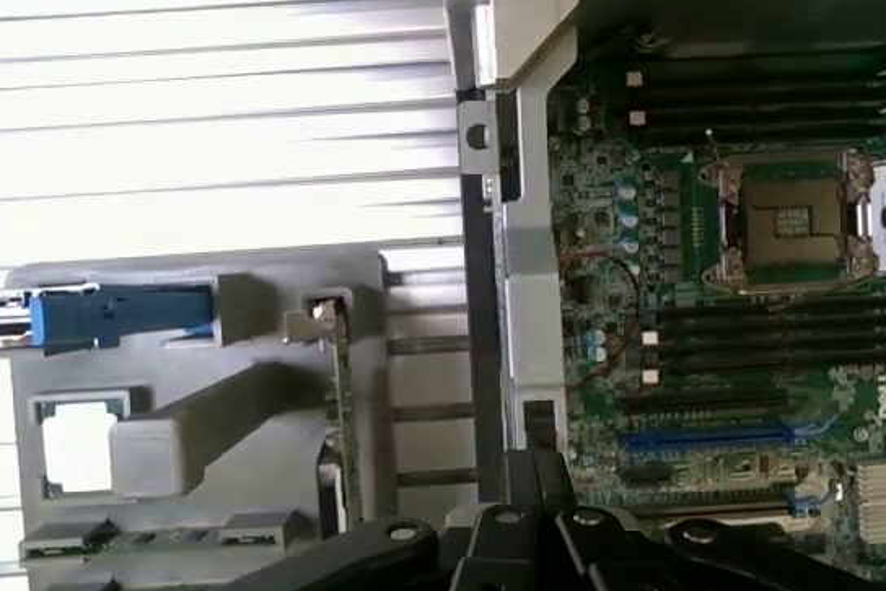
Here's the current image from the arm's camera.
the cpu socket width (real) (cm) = 8
